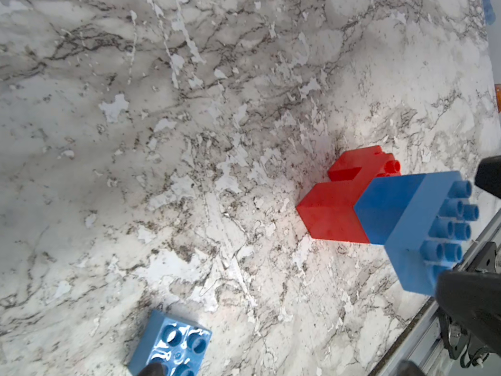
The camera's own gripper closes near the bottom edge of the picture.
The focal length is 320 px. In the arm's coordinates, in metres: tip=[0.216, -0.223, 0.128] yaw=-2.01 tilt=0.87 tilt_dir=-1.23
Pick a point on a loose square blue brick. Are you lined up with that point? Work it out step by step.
Loose square blue brick: at (173, 349)
Where the gripper would land if it went straight down: (144, 303)
Gap right in the image: about 0.010 m
Gap up in the image: about -0.022 m
Image right, in the arm's axes = (cos(yaw), sin(yaw)) = (cos(-2.01), sin(-2.01)) = (-0.425, -0.905)
Image up, in the arm's axes = (-sin(yaw), cos(yaw)) = (0.905, -0.425)
Move = gap right * image right + gap up * image up = 0.010 * (-0.425, -0.905) + (-0.022) * (0.905, -0.425) = (-0.024, 0.000) m
New position = tip + move = (0.216, -0.223) + (-0.024, 0.000) = (0.192, -0.223) m
Length of the move = sqrt((-0.024)^2 + 0.000^2) = 0.024 m
Lined up (within 0.02 m)? 0.024 >= 0.02, so no
